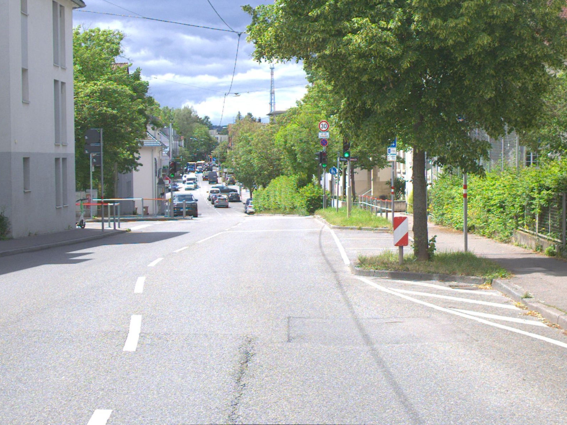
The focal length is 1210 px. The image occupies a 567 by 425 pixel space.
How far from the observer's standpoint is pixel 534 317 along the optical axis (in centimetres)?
1453

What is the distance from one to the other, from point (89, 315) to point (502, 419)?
7.22 metres

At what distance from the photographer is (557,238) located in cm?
2425

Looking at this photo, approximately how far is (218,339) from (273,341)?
0.58 m

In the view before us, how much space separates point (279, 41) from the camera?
2077cm

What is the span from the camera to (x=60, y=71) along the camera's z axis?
141 feet

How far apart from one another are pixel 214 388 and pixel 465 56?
39.4 ft

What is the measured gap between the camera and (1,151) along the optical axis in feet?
122

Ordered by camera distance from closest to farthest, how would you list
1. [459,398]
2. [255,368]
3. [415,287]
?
[459,398] → [255,368] → [415,287]

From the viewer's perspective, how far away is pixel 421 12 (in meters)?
20.0

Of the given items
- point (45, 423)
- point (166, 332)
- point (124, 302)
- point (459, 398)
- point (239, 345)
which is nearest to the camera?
point (45, 423)

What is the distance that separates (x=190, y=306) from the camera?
15.5m

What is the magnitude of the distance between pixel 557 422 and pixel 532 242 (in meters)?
19.5

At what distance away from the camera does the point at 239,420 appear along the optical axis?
8144 millimetres

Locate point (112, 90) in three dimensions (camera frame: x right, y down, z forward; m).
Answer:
(-9.08, -6.47, 64.34)

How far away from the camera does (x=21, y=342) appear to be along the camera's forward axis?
11.8 meters

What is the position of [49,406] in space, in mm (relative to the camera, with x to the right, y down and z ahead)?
(-1669, 1377, 8646)

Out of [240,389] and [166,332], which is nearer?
[240,389]

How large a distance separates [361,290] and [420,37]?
460 cm

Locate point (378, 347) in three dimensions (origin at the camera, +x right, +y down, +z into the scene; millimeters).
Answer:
(939, 1334, 12072)

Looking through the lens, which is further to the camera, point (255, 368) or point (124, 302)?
point (124, 302)

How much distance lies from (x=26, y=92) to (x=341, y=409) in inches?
1216

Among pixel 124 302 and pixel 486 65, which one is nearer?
pixel 124 302
